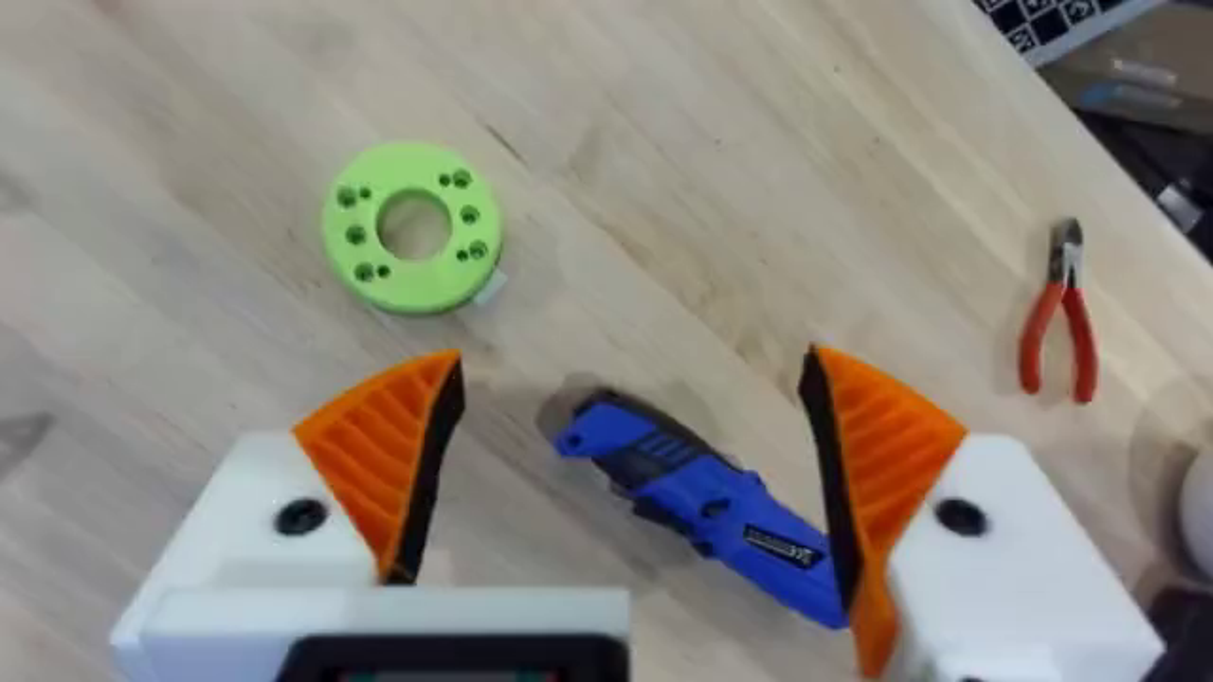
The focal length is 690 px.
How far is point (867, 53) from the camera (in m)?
0.464
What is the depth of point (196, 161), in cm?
34.8
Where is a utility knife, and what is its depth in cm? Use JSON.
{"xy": [702, 502], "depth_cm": 37.0}
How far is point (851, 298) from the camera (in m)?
0.449
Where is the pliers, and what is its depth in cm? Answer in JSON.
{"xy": [1058, 311], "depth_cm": 49.4}
